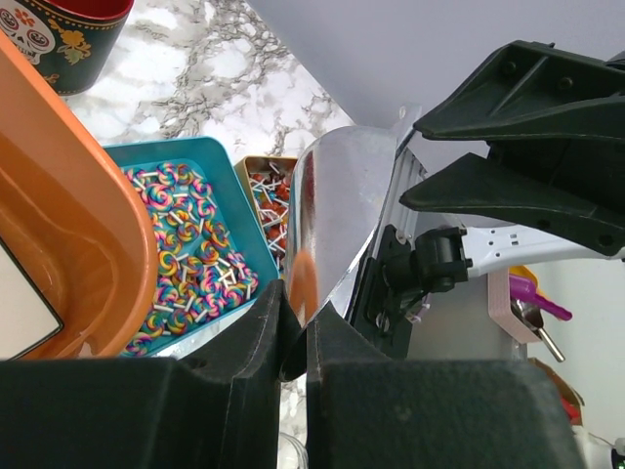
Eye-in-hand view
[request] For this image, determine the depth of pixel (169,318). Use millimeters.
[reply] 370 mm
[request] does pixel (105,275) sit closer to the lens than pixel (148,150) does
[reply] yes
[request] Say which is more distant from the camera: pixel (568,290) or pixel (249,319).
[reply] pixel (568,290)
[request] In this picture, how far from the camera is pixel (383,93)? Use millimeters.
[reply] 738 mm
